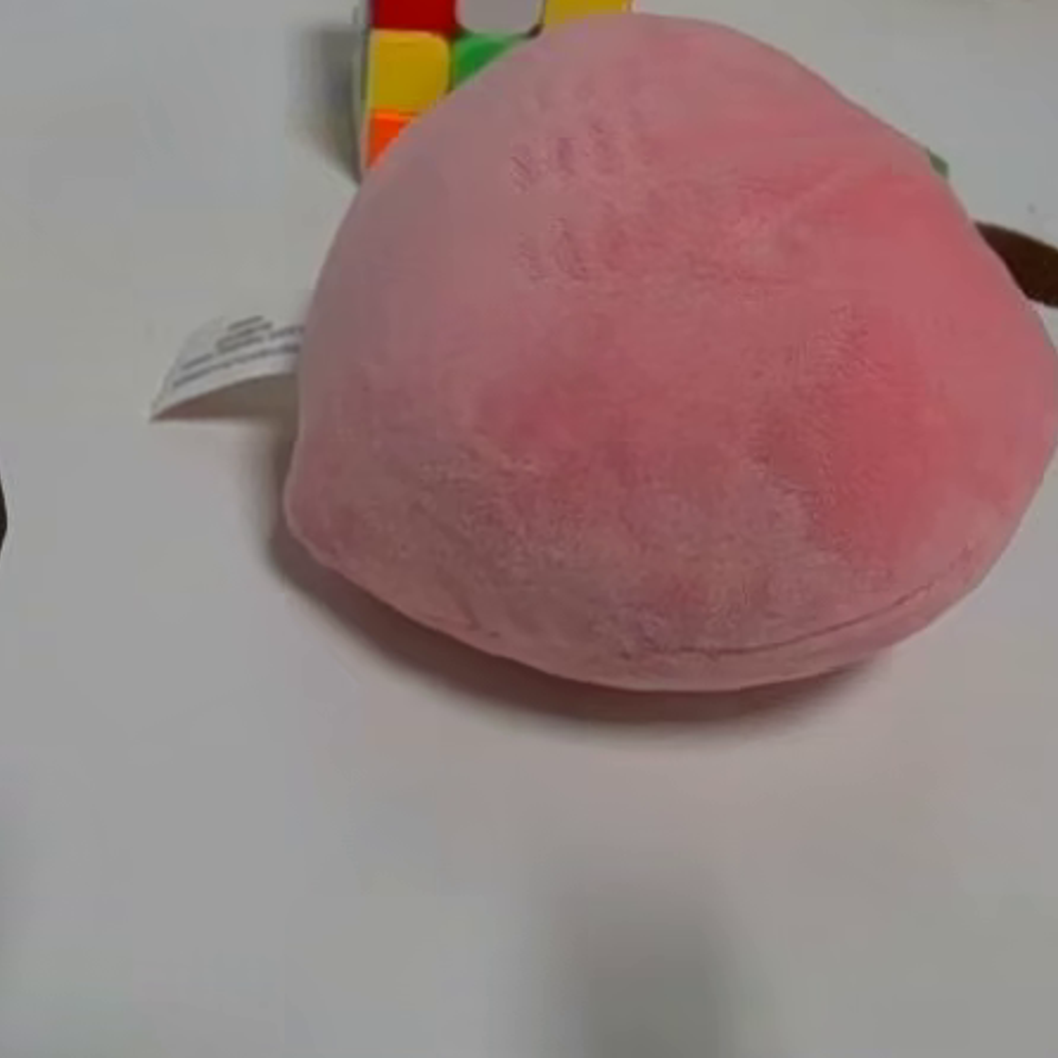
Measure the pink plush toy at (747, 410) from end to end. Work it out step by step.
True size ≈ 11.4 cm
Edge pixels: (348, 211), (1006, 540)
Size in the image = √((1006 − 348)² + (540 − 211)²) = 736 px
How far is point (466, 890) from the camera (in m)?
0.228
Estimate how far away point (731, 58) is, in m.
0.234
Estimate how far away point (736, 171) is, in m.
0.216
